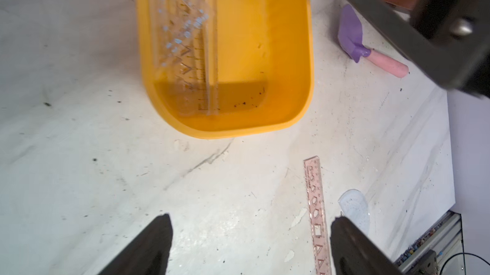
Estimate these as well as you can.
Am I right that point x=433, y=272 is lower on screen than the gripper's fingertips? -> Yes.
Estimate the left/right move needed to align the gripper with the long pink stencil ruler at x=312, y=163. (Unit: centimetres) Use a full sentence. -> With respect to the gripper tips, the lateral displacement of the long pink stencil ruler at x=312, y=163 is 8.6 cm to the right.
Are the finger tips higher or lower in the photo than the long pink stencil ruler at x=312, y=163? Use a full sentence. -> The finger tips are lower in the photo.
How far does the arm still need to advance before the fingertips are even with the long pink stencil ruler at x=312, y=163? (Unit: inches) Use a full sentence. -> Looking down the gripper's axis, the fingertips are behind the long pink stencil ruler at x=312, y=163 by 7.2 in.
